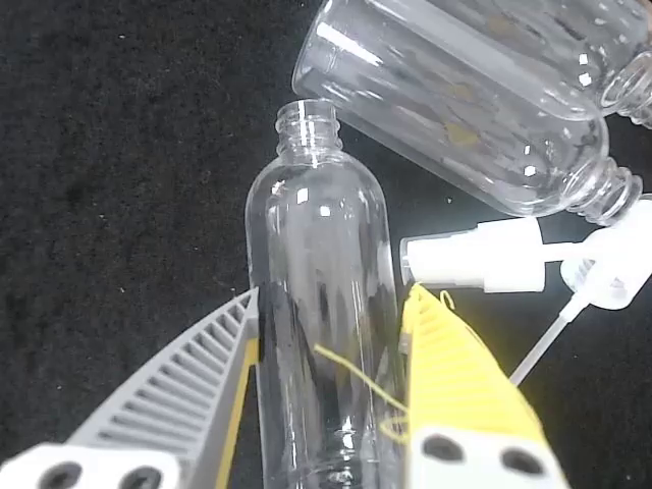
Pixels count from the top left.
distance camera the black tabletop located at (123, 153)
The range from the camera to the black tabletop located at (123, 153) is 16.2 cm.
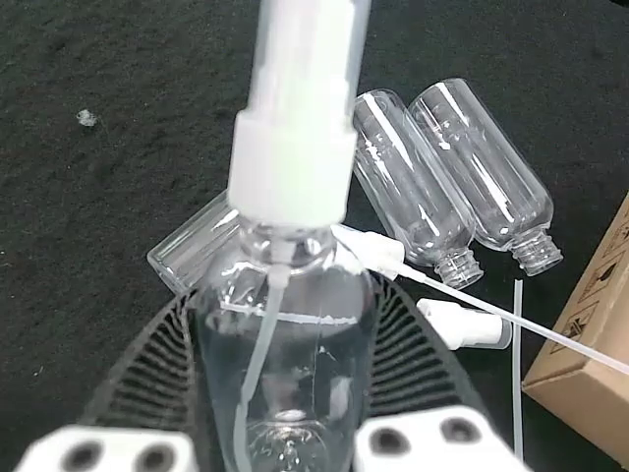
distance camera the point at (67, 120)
The range from the camera to the point at (67, 120) is 27.7 cm.
